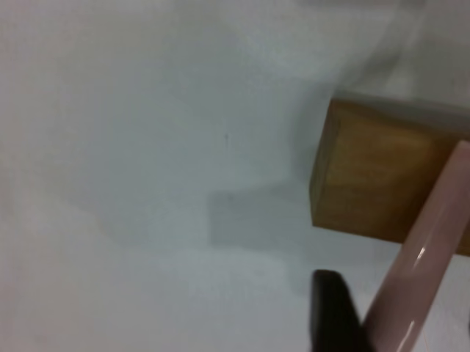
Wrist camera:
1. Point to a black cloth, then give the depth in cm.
No black cloth visible
